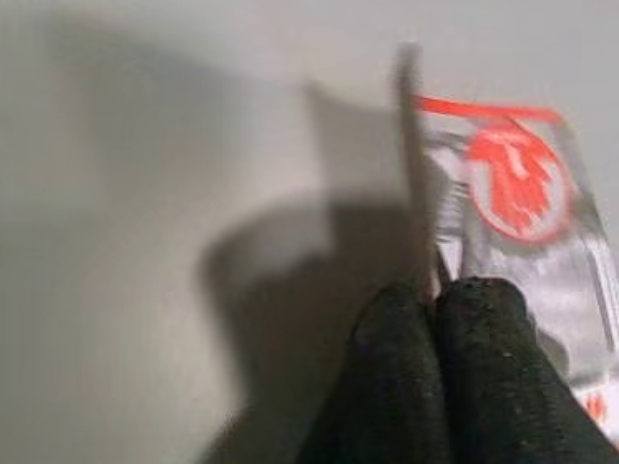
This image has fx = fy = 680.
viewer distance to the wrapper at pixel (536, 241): 127 millimetres
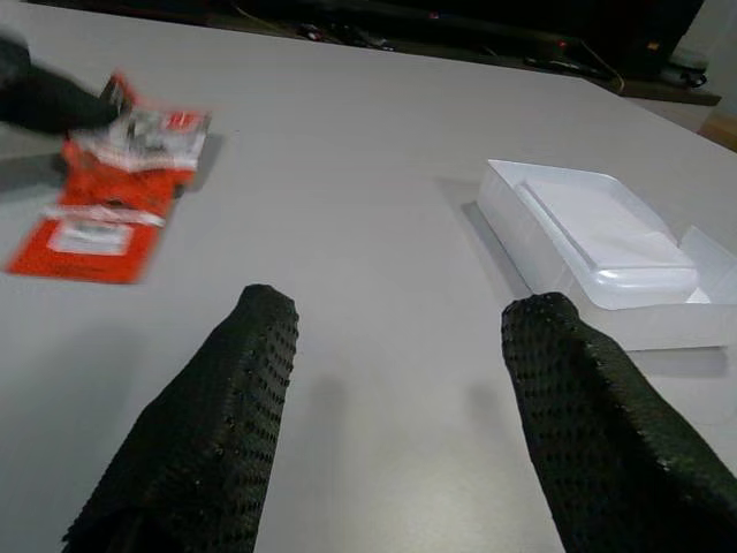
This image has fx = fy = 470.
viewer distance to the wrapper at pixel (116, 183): 234 millimetres
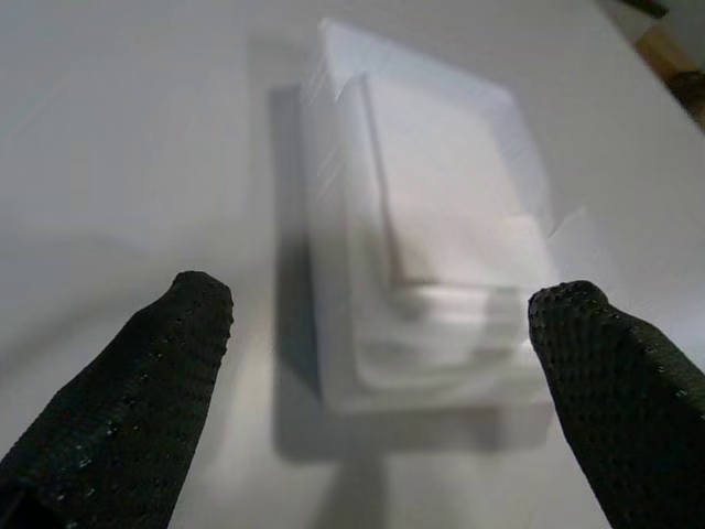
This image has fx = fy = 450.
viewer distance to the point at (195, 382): 78 millimetres
